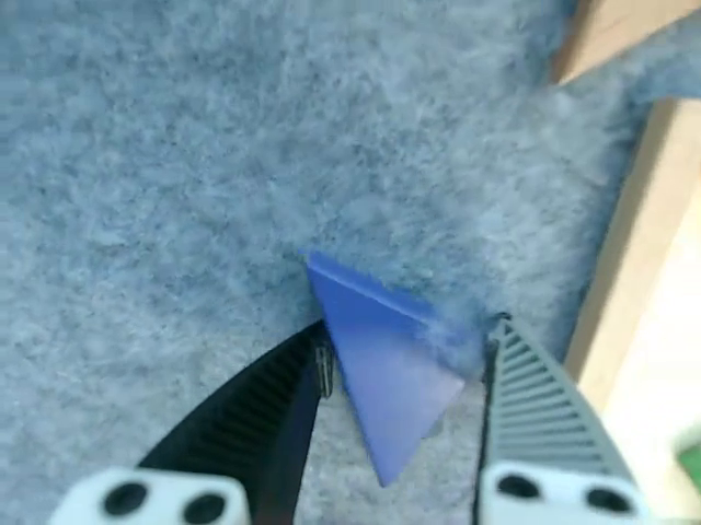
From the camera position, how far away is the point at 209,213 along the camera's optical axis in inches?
4.27

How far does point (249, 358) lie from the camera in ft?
0.398

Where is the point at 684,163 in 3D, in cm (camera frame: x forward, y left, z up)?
(9.9, -6.6, 2.0)

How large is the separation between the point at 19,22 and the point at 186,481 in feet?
0.298

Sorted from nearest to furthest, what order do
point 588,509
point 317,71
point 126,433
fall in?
point 588,509
point 317,71
point 126,433

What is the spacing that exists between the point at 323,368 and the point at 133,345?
4.7cm

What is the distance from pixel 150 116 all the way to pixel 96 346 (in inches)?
2.27

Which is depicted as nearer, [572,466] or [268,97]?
[572,466]

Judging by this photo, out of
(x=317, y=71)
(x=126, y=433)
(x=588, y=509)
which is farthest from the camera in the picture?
(x=126, y=433)

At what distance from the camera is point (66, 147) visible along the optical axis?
0.339 ft

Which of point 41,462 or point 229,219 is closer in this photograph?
point 229,219

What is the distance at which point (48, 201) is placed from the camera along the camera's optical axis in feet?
0.353

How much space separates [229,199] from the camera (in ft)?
0.352

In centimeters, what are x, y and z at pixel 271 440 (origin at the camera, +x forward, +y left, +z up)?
(9.1, 1.5, -3.3)

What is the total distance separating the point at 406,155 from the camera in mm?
104

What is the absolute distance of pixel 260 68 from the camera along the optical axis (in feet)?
0.320

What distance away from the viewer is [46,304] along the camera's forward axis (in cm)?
11.7

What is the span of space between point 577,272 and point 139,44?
0.104m

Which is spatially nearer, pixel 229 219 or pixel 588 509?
pixel 588 509

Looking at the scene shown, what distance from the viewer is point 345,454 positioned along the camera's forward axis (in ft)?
0.432

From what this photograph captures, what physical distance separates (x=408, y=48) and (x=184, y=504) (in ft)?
0.288

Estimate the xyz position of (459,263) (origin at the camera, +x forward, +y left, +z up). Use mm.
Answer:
(112, -24, 0)
